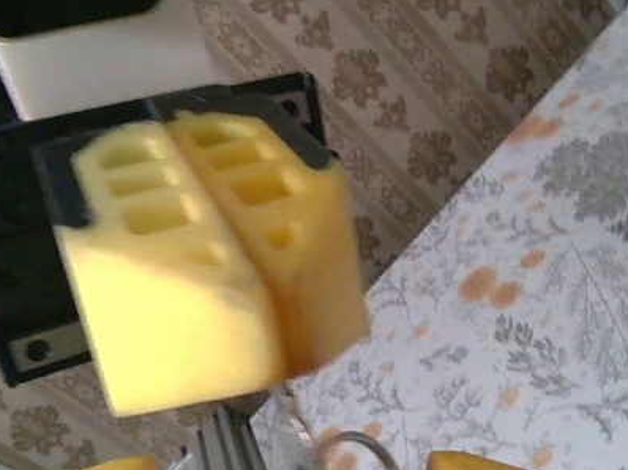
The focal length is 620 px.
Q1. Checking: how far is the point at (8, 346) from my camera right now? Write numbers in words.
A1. fourteen centimetres

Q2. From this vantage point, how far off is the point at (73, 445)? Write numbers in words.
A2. seventy-three centimetres

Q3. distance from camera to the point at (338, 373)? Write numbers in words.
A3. sixty-four centimetres

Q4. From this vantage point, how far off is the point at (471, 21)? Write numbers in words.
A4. seventy-five centimetres

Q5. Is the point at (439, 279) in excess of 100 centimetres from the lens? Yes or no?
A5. no

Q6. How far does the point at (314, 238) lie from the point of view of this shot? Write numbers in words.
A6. nine centimetres

